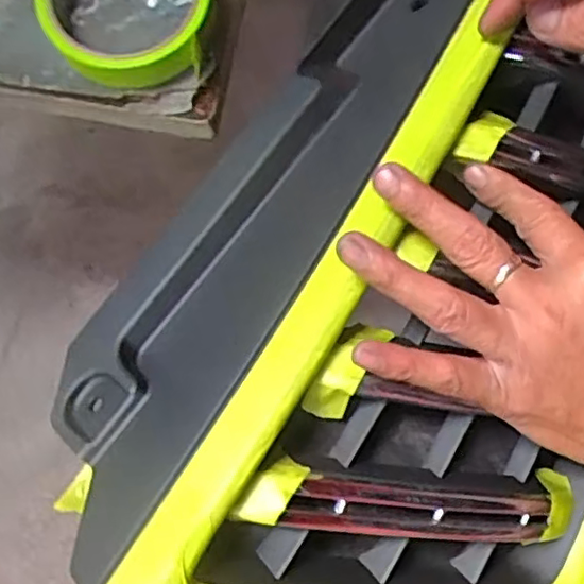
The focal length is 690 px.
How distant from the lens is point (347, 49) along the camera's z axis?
0.376m

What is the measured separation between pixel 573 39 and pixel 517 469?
0.196m

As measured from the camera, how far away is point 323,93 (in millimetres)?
353

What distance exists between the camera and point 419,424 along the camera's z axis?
30.6 centimetres

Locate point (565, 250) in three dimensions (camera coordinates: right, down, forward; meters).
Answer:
(0.111, -0.017, 0.274)

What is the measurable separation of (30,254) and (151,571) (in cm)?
60.4

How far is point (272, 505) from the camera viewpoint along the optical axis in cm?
26.7

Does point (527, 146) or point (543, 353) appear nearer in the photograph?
point (543, 353)

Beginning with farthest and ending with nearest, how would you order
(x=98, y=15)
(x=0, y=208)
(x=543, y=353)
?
(x=0, y=208) → (x=98, y=15) → (x=543, y=353)

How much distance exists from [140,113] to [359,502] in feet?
0.825

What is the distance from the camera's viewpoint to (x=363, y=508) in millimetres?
276

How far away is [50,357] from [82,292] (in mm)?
75

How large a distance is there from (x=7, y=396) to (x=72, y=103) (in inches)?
16.77

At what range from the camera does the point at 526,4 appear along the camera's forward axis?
31.1cm

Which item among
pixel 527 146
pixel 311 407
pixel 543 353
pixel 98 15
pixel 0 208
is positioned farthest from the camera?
pixel 0 208

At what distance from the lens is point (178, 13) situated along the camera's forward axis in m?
0.424

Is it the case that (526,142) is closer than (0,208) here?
Yes

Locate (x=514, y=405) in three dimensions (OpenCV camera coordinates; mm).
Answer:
(91, 46, 273)

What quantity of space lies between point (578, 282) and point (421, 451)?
3.99 inches

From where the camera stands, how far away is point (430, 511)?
28.1 centimetres

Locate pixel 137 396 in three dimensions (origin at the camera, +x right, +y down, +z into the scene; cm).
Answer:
(-6.6, 4.7, 31.1)

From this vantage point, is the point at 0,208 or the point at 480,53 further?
the point at 0,208

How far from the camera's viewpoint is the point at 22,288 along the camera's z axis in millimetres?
785
